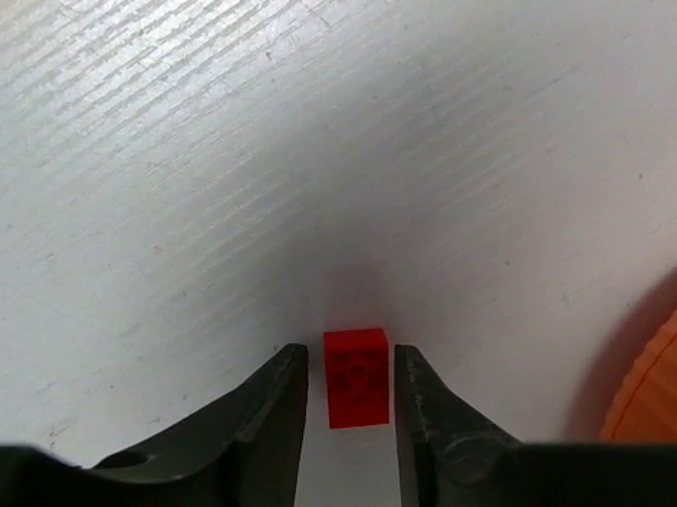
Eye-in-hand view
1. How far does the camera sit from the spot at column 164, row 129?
0.13 metres
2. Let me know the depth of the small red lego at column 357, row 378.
0.14 metres
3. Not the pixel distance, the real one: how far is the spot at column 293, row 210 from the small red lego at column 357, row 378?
0.05 metres
